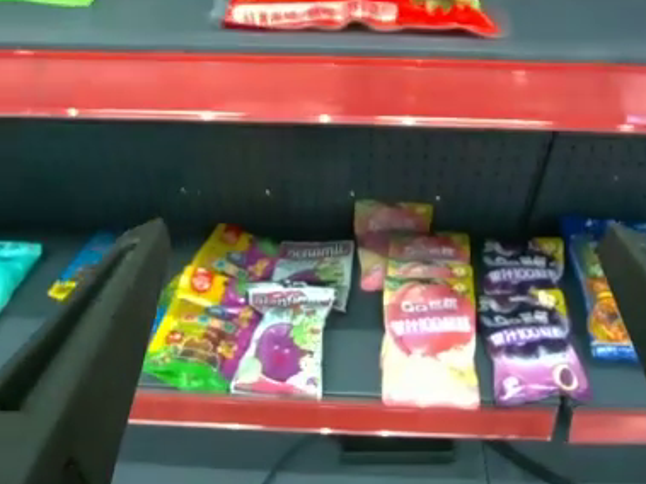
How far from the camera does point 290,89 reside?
35.4 cm

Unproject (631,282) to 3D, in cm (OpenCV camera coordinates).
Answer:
(6.4, 0.8, 11.3)

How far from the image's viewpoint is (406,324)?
26.48 inches

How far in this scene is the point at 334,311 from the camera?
72.4 cm

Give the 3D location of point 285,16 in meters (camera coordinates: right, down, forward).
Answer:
(-0.023, -0.145, 0.370)

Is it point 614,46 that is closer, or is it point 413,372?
point 614,46

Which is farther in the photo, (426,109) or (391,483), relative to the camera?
(391,483)

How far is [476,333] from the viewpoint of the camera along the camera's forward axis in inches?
27.03

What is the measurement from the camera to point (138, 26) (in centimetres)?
38.2

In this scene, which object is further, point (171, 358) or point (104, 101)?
point (171, 358)

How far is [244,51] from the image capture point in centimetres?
35.4

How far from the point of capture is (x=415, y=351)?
657 mm

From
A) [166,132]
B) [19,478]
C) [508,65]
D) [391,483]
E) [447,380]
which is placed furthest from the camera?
[391,483]

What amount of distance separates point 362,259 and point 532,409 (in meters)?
0.297

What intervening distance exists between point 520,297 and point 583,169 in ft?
0.656

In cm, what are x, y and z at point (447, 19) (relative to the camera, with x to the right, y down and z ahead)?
(7.9, -14.0, 35.7)

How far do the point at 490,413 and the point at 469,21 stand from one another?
441 mm

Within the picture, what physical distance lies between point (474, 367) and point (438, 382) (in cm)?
5.0

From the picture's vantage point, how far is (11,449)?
73 mm

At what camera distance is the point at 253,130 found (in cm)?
76.2

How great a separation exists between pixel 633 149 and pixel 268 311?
0.523 meters

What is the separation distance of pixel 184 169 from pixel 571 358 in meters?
0.564

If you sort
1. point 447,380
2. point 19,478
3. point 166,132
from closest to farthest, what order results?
point 19,478 → point 447,380 → point 166,132
